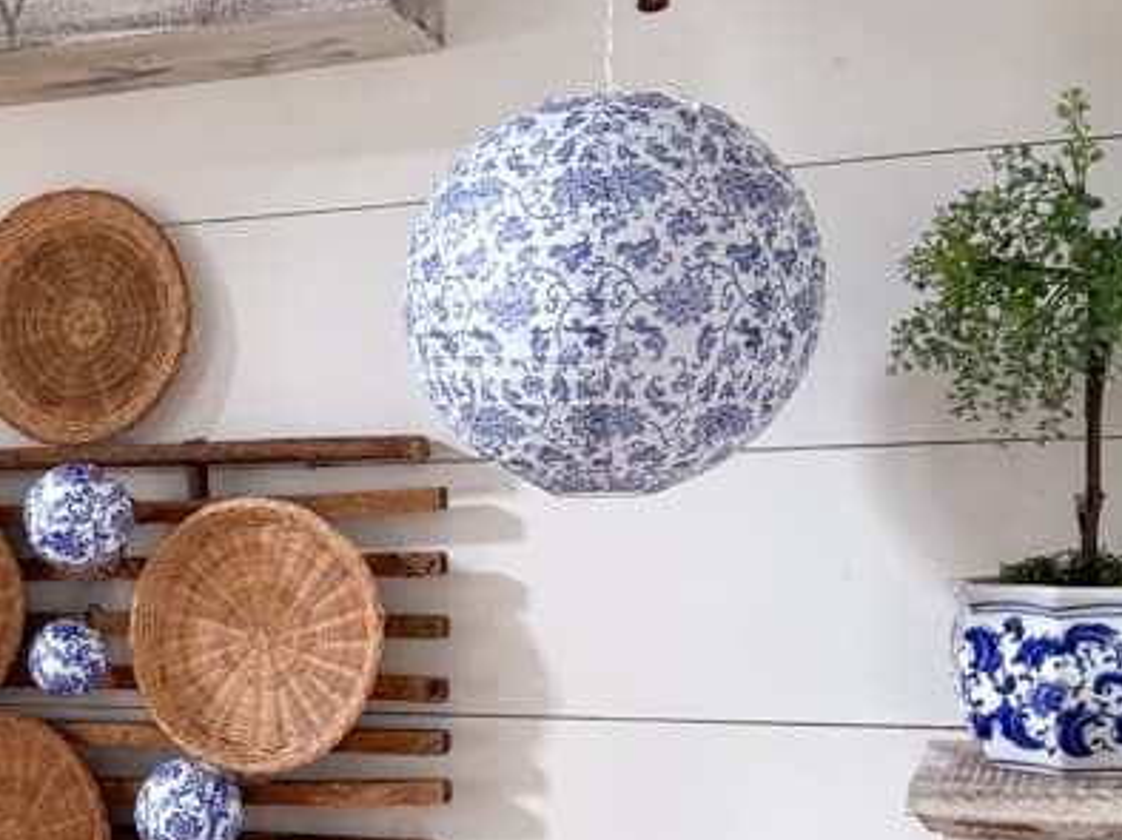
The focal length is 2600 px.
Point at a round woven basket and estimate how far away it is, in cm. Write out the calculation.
Location: (254, 636)
Edges: (254, 499), (257, 775)
Apparent span = sqrt((257 - 254)**2 + (775 - 499)**2) = 276 px
True span ~ 23.5 cm
Depth = focal length * true span / apparent span = 2600 * 23.5 / 276 = 221.4 cm
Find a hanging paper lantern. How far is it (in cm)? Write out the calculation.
Location: (613, 291)
Edges: (420, 374), (810, 209)
Apparent span = sqrt((810 - 420)**2 + (374 - 209)**2) = 423 px
True span ~ 29.7 cm
Depth = focal length * true span / apparent span = 2600 * 29.7 / 423 = 182.6 cm
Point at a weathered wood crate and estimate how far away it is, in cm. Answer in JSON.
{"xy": [61, 24], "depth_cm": 218.6}
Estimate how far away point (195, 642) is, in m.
2.231
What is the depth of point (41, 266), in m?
2.336
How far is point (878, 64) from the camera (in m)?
2.095
